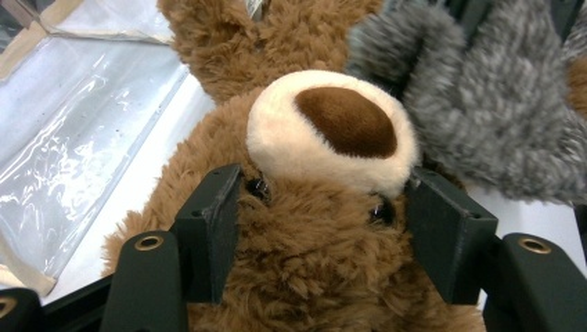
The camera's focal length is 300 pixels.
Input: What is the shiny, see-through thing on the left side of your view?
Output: It looks like clear plastic packaging.
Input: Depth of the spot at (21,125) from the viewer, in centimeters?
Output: 27.4
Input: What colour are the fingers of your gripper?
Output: My gripper fingers are black.
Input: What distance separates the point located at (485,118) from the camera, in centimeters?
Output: 10.2
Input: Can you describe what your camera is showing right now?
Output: A fluffy stuffed animal lies upside down in my view between my black gripper fingers, with another furry item and some clear plastic packaging nearby.
